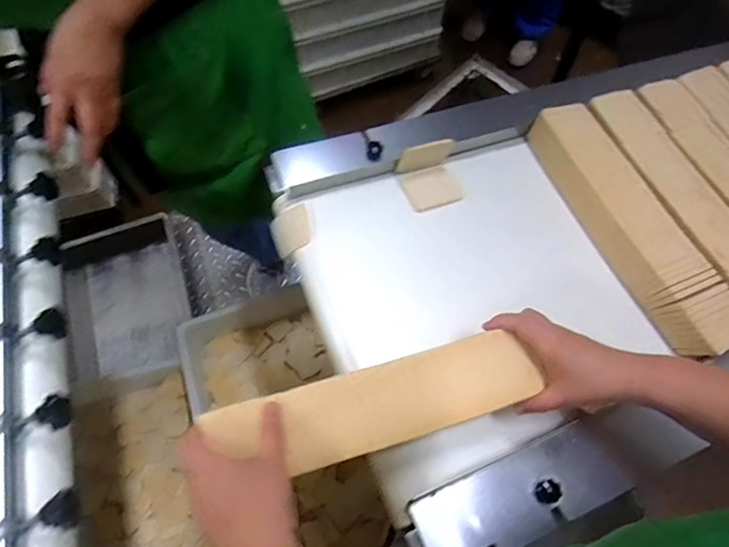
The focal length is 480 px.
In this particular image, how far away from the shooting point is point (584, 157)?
0.638m

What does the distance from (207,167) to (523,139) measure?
19.24 inches

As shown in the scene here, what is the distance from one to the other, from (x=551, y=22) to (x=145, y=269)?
5.056 feet

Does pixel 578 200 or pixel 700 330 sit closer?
pixel 700 330

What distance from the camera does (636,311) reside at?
0.611 metres

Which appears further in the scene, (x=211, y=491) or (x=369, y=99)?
(x=369, y=99)

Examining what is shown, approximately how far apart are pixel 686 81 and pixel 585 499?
1.942 feet

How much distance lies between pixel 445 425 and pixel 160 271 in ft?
4.117

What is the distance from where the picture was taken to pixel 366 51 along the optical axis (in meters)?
1.681

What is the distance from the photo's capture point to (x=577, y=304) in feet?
2.156

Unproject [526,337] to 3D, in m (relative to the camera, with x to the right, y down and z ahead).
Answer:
(0.164, 0.065, 0.483)

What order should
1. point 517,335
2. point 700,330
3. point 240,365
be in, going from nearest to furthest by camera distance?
point 517,335
point 700,330
point 240,365

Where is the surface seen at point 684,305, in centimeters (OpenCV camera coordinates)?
(38.1, 3.8, 56.9)

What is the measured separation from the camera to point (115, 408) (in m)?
1.278

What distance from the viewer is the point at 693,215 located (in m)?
0.609

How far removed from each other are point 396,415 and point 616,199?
1.321 ft

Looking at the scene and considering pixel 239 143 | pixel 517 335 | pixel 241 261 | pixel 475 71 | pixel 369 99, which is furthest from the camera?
pixel 369 99

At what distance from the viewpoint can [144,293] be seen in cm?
148.8

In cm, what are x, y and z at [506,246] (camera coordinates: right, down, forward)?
(20.2, -3.8, 68.2)

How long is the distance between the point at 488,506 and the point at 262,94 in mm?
609

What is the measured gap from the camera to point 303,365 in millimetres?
1153

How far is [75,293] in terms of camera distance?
57.81 inches
